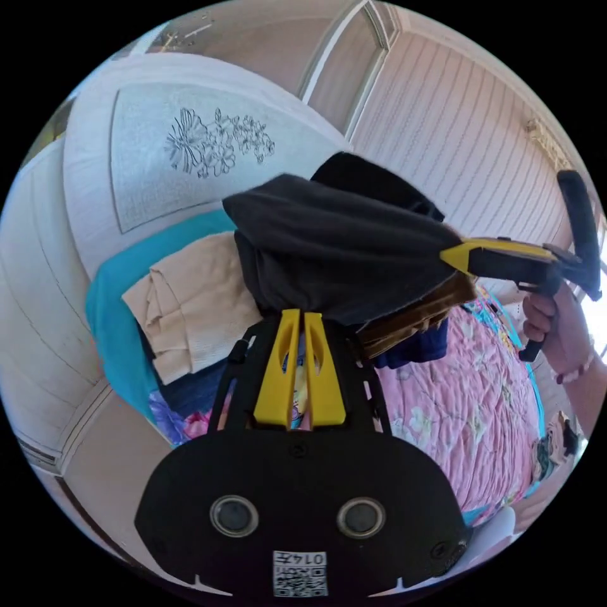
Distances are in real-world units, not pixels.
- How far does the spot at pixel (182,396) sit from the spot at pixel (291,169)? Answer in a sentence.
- A string stretched from the spot at pixel (291,169) to the spot at pixel (182,396) would measure 34.5 in.
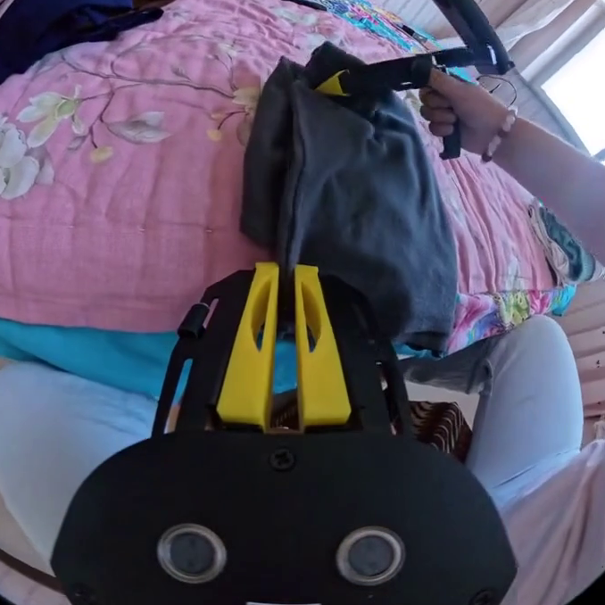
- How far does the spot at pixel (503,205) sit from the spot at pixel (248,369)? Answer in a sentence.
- A string stretched from the spot at pixel (248,369) to the spot at pixel (503,205) would measure 24.6 in.
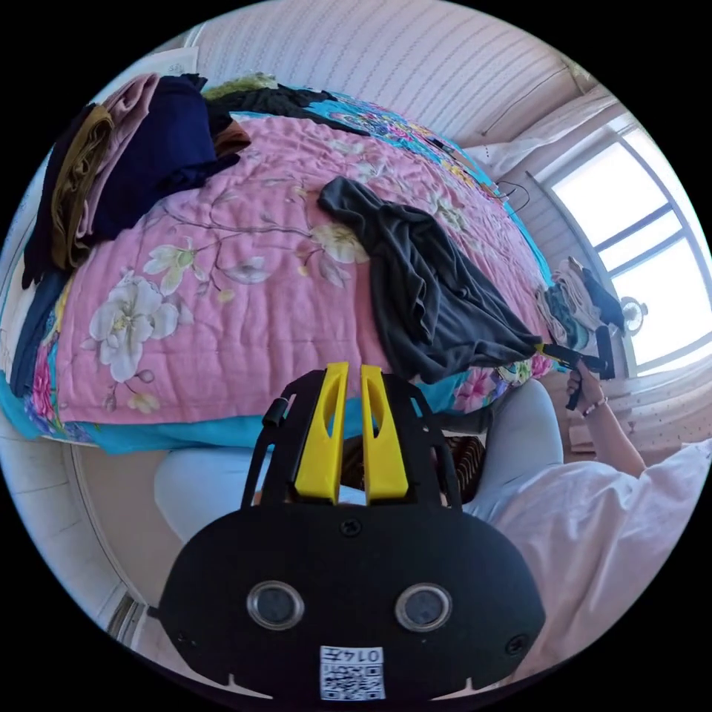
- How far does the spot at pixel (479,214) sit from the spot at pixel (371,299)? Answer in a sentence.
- A string stretched from the spot at pixel (371,299) to the spot at pixel (479,214) would measure 27.4 in.
